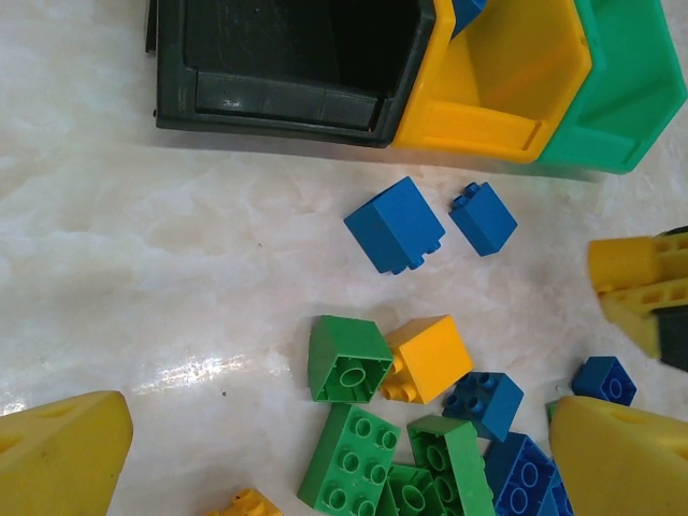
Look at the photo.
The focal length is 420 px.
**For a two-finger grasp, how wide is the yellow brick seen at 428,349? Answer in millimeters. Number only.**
45

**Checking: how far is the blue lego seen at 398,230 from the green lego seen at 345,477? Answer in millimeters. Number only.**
122

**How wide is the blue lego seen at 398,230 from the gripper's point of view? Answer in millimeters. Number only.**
43

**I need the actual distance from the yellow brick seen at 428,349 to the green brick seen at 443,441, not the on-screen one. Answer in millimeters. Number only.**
53

